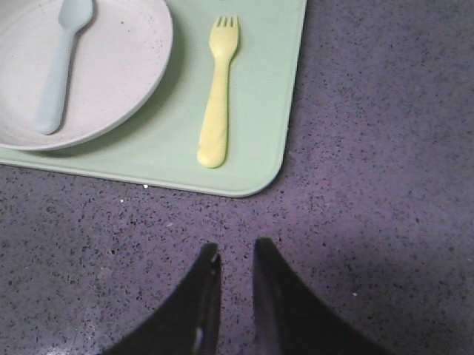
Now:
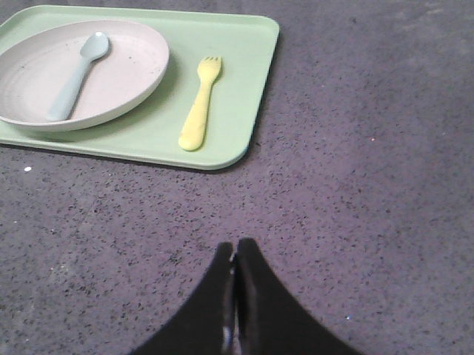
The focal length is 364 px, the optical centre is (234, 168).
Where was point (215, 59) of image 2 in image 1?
[230, 23]
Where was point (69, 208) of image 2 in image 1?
[83, 248]
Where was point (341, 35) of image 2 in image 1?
out of view
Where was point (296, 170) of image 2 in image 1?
[340, 191]
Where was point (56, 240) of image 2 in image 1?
[76, 292]
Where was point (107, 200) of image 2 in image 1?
[124, 236]
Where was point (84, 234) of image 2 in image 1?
[104, 283]
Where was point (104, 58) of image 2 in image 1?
[89, 25]
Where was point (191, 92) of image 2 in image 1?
[205, 75]
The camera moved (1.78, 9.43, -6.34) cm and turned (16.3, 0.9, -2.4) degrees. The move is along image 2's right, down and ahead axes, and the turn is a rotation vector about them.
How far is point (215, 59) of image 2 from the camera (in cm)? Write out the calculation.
Match in image 1: (230, 23)
Lens distortion: small
Corrected for the turn = (230, 23) rotated by (-16.3, -0.9, 2.4) degrees = (228, 133)
Disparity in y = 133 − 59 = 74 px
Pixels from centre = 133 − 168 = -35 px
Depth = (focal length × move down − pixels from centre × move ahead) ÷ disparity = (364 × 9.43 − (-35) × (-6.34)) ÷ 74 = (3432.52 − 221.9) ÷ 74 = 3210.62 ÷ 74 = 43.4 cm
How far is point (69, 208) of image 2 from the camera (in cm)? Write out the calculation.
Match in image 1: (83, 248)
Lens distortion: small
Corrected for the turn = (83, 248) rotated by (-16.3, -0.9, 2.4) degrees = (53, 361)
Disparity in y = 361 − 208 = 153 px
Pixels from centre = 361 − 168 = 193 px
Depth = (focal length × move down − pixels from centre × move ahead) ÷ disparity = (364 × 9.43 − 193 × (-6.34)) ÷ 153 = (3432.52 − (-1223.62)) ÷ 153 = 4656.14 ÷ 153 = 30.4 cm
